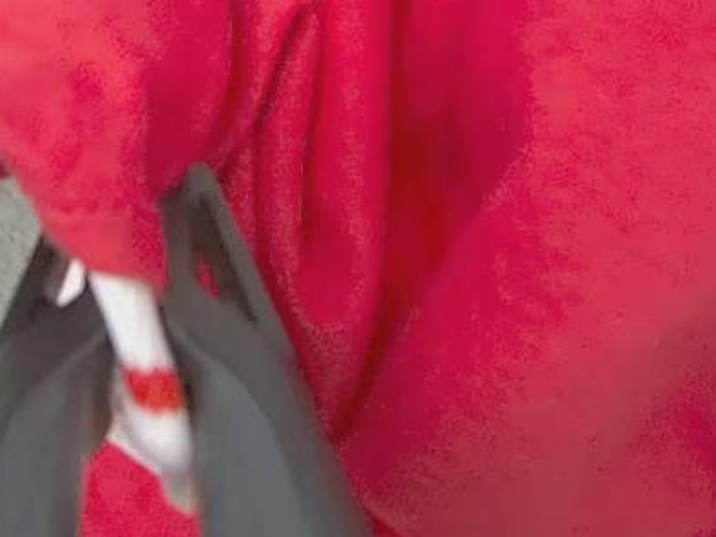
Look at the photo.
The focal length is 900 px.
Query: depth from camera for the spot at pixel (222, 147)
Result: The camera is 10.0 cm from the spot at pixel (222, 147).
Query: I'm checking: the spot at pixel (367, 86) further than 5.5 cm from the camera?
Result: yes
Query: Which is closer to the camera if you compare the spot at pixel (628, 532) and the spot at pixel (227, 176)?
Result: The spot at pixel (227, 176) is the nearer one.
Query: Tell me how far into the scene the spot at pixel (368, 31) sits, measured from the camera.
Result: It's roughly 10.9 cm from the lens.
Query: If I'm looking through this camera, how far away is the spot at pixel (301, 305)?
Result: Maybe 11.2 cm.
Query: Find the distance between the spot at pixel (222, 147) and the spot at pixel (628, 532).
Result: Estimated: 7.1 cm.
Query: What depth would a depth sensor at the camera report for the spot at pixel (481, 147)?
Result: I'd say 11.7 cm.
